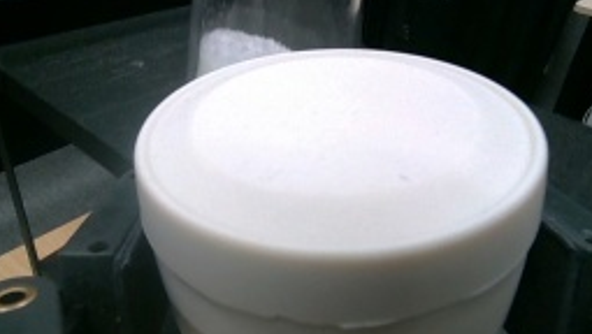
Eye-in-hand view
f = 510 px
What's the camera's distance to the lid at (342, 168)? 6.3 centimetres
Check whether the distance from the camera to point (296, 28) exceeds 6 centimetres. Yes
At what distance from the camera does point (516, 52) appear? 179.5 centimetres
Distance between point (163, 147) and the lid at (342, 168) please 2.4 centimetres
